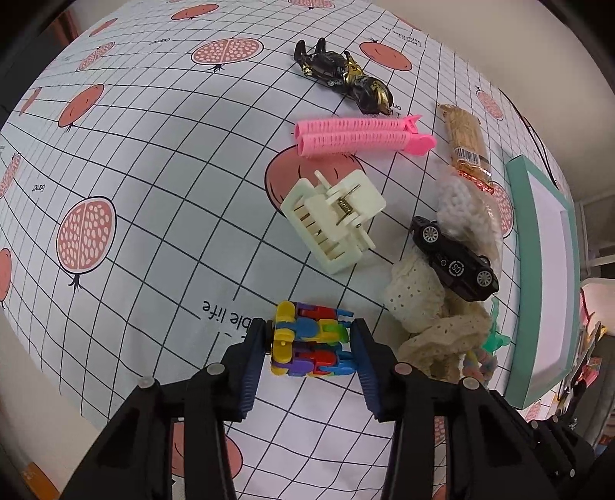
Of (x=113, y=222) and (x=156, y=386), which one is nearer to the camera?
(x=156, y=386)

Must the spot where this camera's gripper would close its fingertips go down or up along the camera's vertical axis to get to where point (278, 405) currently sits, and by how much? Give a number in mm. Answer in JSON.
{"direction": "down", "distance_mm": 52}

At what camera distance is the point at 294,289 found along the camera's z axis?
13.7 centimetres

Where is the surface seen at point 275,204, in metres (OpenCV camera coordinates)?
(-0.019, -0.037, 0.141)

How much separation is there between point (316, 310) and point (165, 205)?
0.373ft

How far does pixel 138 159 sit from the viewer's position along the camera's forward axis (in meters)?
0.128

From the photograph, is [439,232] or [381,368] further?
[439,232]

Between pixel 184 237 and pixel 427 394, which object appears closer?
pixel 427 394

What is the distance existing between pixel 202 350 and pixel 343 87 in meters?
0.210

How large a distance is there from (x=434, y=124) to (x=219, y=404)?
0.266 metres

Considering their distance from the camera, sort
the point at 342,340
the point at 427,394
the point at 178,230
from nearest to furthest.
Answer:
the point at 427,394 → the point at 342,340 → the point at 178,230

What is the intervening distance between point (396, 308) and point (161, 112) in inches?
8.87

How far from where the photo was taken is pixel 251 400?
0.078 meters

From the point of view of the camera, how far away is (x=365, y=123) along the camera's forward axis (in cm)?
13.5

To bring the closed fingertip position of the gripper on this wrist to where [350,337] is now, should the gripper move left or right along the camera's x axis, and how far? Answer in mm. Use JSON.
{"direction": "right", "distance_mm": 22}

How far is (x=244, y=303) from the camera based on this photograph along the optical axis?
0.131 meters

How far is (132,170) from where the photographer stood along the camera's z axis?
126 millimetres

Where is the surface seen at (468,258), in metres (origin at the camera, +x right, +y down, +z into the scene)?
(0.098, -0.004, 0.118)

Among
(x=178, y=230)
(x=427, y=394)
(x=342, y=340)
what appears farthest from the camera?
(x=178, y=230)

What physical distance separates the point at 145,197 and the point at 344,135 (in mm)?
137

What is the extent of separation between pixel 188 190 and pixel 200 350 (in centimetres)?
10.0

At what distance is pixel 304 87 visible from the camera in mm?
157

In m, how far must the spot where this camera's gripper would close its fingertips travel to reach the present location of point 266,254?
0.048

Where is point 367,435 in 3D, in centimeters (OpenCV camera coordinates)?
(4.4, 12.3, 13.3)

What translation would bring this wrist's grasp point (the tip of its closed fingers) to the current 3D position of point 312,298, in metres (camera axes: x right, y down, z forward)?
(0.004, -0.015, 0.008)

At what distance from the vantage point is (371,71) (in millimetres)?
174

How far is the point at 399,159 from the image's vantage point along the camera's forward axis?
162mm
